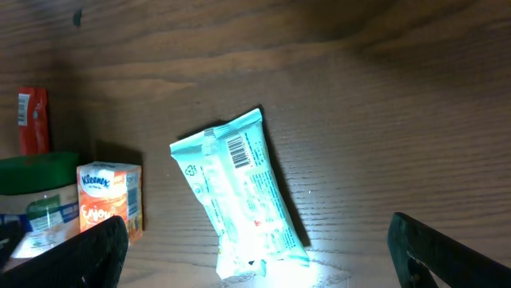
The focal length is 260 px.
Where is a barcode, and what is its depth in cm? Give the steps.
Location: (236, 147)
Edges: (234, 138), (243, 166)
Span in the image = sqrt((243 - 234)^2 + (166 - 138)^2) = 29 px
Actual span ≈ 2.3 cm
Distance from the camera = focal length * actual span / span in the image = 260 * 2.3 / 29 = 20.6 cm
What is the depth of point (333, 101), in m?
0.20
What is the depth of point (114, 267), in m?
0.09
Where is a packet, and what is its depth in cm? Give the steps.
Location: (108, 181)
Edges: (79, 203), (140, 202)
Span in the image = sqrt((140 - 79)^2 + (203 - 202)^2) = 61 px
Actual span ≈ 5.3 cm
Distance from the camera = focal length * actual span / span in the image = 260 * 5.3 / 61 = 22.6 cm
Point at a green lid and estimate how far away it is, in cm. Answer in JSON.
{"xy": [41, 172], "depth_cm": 21.9}
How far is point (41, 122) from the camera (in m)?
0.27
